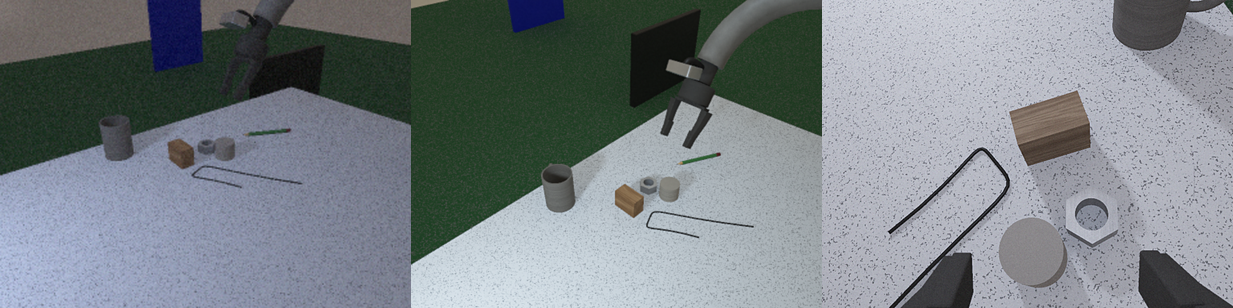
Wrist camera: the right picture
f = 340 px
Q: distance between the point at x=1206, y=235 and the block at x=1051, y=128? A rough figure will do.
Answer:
142 millimetres
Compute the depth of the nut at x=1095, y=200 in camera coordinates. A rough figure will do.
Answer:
266 millimetres
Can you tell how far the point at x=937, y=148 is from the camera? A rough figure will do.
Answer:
329 millimetres
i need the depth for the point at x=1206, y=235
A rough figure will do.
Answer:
255 millimetres
